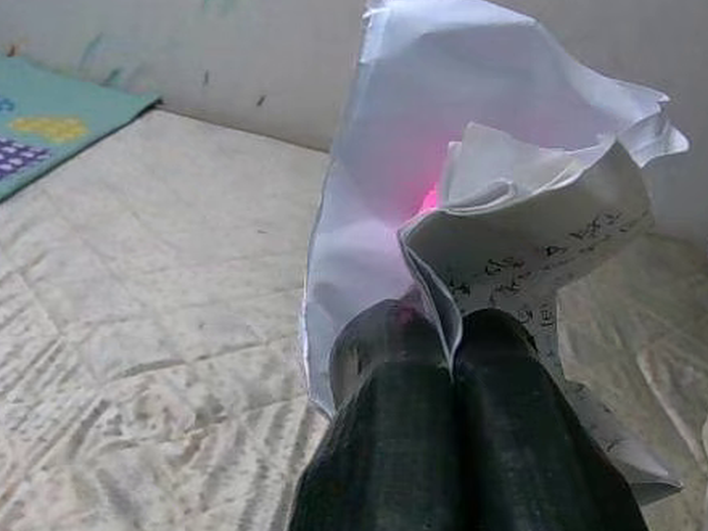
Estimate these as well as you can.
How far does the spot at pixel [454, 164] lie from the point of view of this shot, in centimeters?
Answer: About 10.7cm
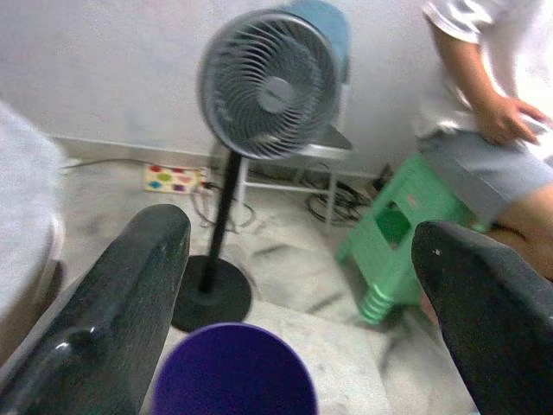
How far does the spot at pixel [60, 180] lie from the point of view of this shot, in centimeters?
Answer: About 31.9cm
